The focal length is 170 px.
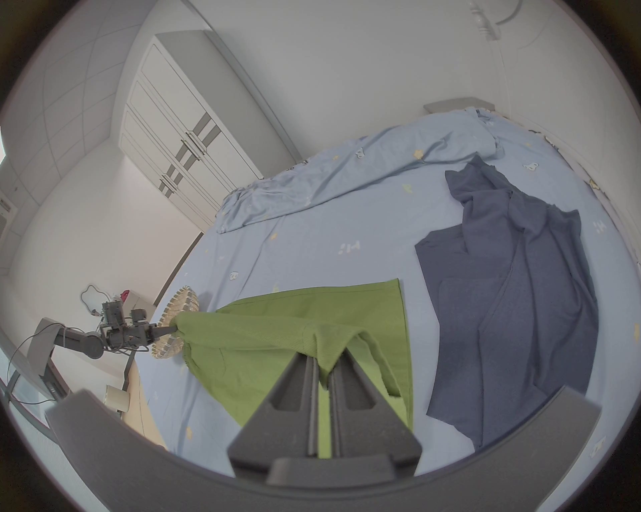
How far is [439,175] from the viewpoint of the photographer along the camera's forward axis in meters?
0.381

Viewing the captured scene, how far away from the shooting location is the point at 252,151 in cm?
111.1

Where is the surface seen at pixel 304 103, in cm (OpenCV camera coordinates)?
(-12.5, -122.1, 108.8)

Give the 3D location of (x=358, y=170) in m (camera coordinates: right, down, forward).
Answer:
(0.122, -0.276, 0.509)

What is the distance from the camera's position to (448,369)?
15.9 cm

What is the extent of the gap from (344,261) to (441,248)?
0.189 metres

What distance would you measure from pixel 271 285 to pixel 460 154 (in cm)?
63.0

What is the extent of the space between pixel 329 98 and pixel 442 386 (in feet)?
5.300

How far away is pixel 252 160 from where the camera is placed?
1.113 metres

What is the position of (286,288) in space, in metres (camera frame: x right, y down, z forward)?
(-0.078, 0.074, 0.396)

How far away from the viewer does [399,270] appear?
287mm

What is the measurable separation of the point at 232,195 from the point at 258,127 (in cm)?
65.0

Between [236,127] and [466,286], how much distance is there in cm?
148.5

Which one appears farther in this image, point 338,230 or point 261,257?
point 261,257

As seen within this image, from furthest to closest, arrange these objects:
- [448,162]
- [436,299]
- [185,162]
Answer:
[185,162], [448,162], [436,299]

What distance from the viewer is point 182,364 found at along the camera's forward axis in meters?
0.396

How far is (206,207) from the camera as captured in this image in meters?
1.674

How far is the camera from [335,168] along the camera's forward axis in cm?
56.2

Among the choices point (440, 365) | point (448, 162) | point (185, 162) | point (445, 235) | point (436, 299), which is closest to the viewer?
point (440, 365)

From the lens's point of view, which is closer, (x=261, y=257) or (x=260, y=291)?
(x=260, y=291)

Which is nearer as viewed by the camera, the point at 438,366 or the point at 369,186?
the point at 438,366

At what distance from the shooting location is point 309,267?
402 millimetres

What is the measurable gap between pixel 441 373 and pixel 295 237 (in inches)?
18.24
